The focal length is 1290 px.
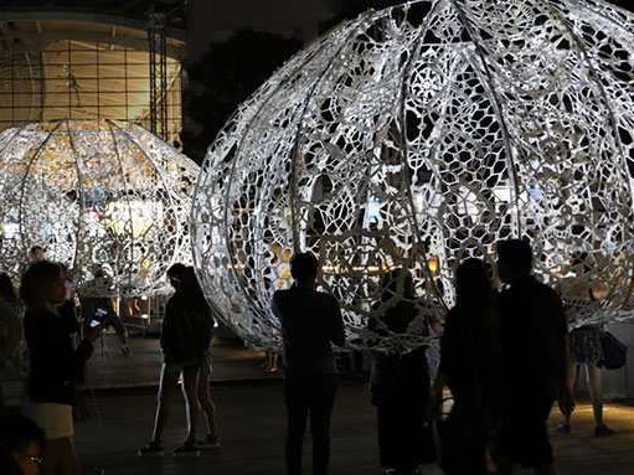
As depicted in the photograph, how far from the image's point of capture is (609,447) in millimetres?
10440

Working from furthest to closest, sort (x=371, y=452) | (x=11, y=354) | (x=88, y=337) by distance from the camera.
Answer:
(x=371, y=452), (x=11, y=354), (x=88, y=337)

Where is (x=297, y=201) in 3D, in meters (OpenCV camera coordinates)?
(-0.14, -0.25, 9.13)

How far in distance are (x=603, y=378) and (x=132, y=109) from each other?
5358cm

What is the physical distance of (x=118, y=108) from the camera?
6515 cm

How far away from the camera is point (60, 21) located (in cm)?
5543

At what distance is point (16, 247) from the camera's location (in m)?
18.7

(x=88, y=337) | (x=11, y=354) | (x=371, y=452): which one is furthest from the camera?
(x=371, y=452)

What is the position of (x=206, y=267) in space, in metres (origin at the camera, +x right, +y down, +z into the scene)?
(-0.85, 0.23, 9.99)

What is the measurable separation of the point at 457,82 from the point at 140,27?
4488 centimetres

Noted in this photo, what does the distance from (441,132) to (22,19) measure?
46.8m

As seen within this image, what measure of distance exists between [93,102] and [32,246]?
158ft

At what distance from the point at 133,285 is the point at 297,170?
359 inches

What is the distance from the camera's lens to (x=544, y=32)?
9519mm

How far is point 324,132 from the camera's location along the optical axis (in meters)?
9.52

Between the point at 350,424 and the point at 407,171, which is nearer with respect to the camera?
the point at 407,171

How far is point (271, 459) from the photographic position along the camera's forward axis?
10376mm

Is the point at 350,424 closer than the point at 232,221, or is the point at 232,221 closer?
the point at 232,221

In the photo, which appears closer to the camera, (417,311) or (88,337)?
(88,337)

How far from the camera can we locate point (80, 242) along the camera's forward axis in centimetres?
1799

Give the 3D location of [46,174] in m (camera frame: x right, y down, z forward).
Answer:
(-3.91, -0.91, 18.68)

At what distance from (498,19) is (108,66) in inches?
2109

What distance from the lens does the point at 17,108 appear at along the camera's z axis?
65.6 m
